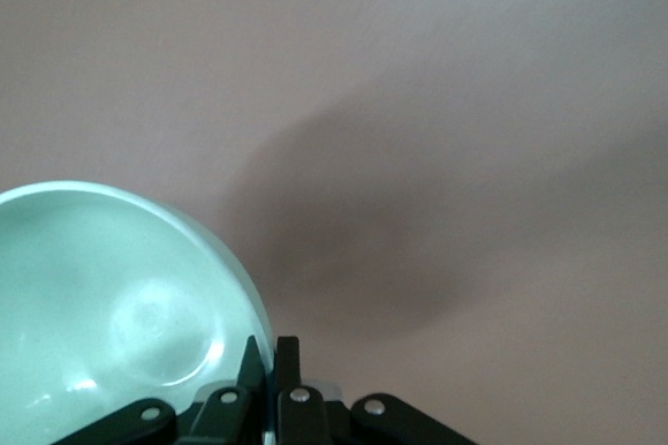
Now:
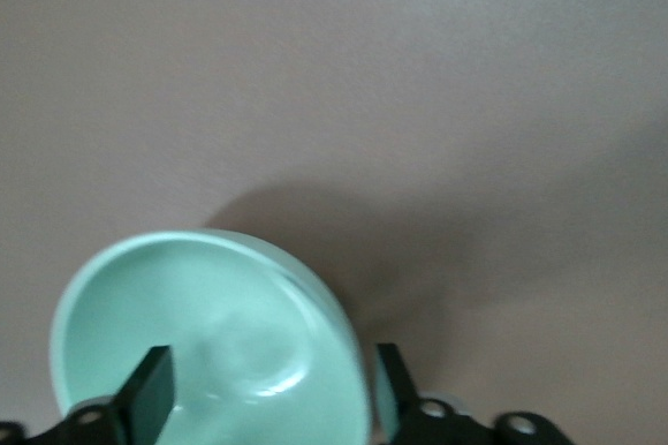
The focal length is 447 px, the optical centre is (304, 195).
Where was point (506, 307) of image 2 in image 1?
[384, 361]
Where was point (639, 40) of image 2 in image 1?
[492, 199]
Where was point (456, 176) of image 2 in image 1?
[361, 267]
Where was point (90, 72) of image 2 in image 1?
[90, 138]
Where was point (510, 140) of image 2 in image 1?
[401, 248]
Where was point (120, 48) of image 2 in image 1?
[118, 126]
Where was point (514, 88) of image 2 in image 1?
[408, 214]
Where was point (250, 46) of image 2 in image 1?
[222, 146]
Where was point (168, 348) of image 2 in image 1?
on the gripper
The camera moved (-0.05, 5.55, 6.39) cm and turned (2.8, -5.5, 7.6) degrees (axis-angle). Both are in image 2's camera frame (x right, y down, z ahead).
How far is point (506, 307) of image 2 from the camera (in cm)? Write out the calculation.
Match in image 1: (384, 361)
Lens distortion: small
Without the rotation = (384, 361) rotated by (-2.8, 5.5, -7.6) degrees = (455, 375)
Shift in y = 375 - 307 = 68 px
Pixels from centre = 375 - 195 = 180 px
Depth = (focal length × move down - pixels from centre × move ahead) / shift = (447 × 5.55 - 180 × 6.39) / 68 = (2480.85 - 1150.2) / 68 = 1330.65 / 68 = 19.6 cm
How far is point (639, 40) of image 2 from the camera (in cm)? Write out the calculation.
Match in image 1: (492, 199)
Lens distortion: small
Without the rotation = (492, 199) rotated by (-2.8, 5.5, -7.6) degrees = (545, 192)
Shift in y = 192 - 40 = 152 px
Pixels from centre = 192 - 195 = -3 px
Depth = (focal length × move down - pixels from centre × move ahead) / shift = (447 × 5.55 - (-3) × 6.39) / 152 = (2480.85 - (-19.17)) / 152 = 2500.02 / 152 = 16.4 cm
